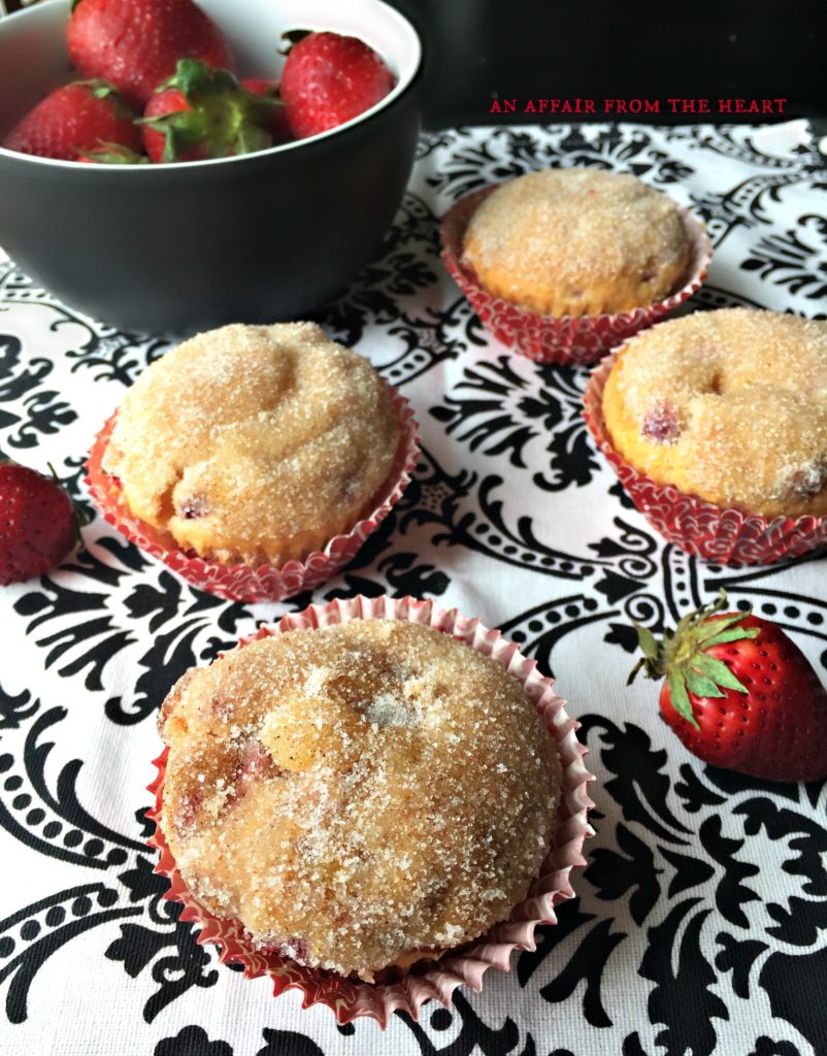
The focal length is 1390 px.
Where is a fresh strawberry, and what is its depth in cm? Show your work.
Pixel: (205, 117)
Opposite edges: (139, 122), (278, 106)
Size in pixels = sqrt((278 - 139)**2 + (122 - 106)**2) = 140 px
Real size ~ 3.4 cm
Depth = focal length * real size / size in pixels = 1390 * 3.4 / 140 = 33.8 cm
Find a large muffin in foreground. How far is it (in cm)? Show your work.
Pixel: (359, 791)
Opposite edges: (166, 776), (556, 810)
Size in pixels = sqrt((556 - 166)**2 + (810 - 776)**2) = 391 px
Real size ~ 6.9 cm
Depth = focal length * real size / size in pixels = 1390 * 6.9 / 391 = 24.5 cm
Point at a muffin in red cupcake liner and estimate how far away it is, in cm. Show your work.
Pixel: (451, 960)
Opposite edges: (305, 1008), (530, 662)
Size in pixels = sqrt((530 - 305)**2 + (1008 - 662)**2) = 413 px
Real size ~ 7.3 cm
Depth = focal length * real size / size in pixels = 1390 * 7.3 / 413 = 24.6 cm
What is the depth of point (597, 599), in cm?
31.2
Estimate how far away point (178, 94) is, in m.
0.342
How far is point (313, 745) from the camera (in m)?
0.246
